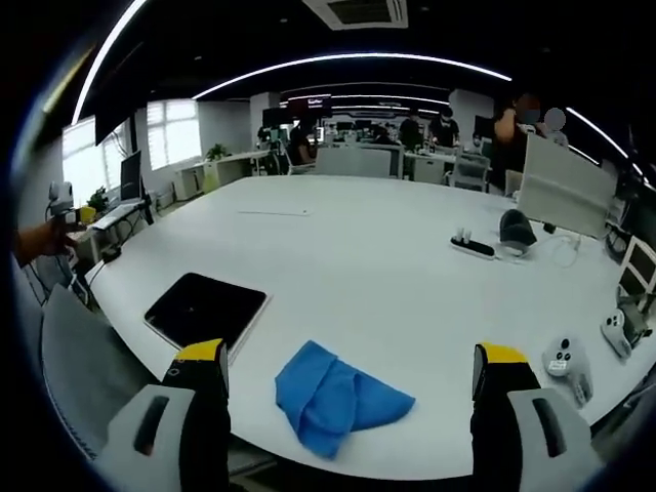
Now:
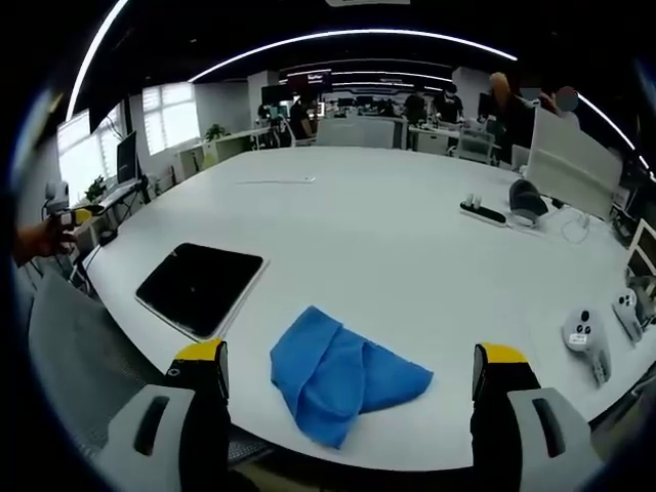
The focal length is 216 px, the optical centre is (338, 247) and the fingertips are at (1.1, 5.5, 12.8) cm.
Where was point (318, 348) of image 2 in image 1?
[316, 376]
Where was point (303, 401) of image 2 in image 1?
[304, 420]
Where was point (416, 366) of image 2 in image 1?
[401, 393]
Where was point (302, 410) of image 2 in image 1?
[303, 427]
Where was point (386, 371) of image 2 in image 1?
[375, 397]
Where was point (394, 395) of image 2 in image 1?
[381, 416]
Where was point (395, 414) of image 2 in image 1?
[381, 432]
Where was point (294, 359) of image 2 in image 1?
[296, 385]
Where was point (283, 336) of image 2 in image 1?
[286, 365]
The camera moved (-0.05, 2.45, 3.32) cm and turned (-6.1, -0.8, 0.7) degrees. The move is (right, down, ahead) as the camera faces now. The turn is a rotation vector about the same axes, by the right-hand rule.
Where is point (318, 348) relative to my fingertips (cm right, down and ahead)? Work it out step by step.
Match in image 1: (316, 376)
Lens distortion: too large to triangulate
Estimated depth ~ 18.6 cm
Right of the camera ~ -1.9 cm
Down from the camera ~ 9.5 cm
Offset = (right, down, depth) - fingertips = (-1.9, 9.5, 18.6) - (1.1, 5.5, 12.8) = (-3.0, 4.0, 5.8) cm
If I closed now, would that point be between the fingertips? no
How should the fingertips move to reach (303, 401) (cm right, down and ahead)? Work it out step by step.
Match in image 1: (304, 420)
Lens distortion: too large to triangulate
Estimated depth ~ 14.4 cm
Right of the camera ~ -2.9 cm
Down from the camera ~ 12.7 cm
Offset = (right, down, depth) - fingertips = (-2.9, 12.7, 14.4) - (1.1, 5.5, 12.8) = (-4.0, 7.2, 1.6) cm
If I closed now, would that point be between the fingertips? no
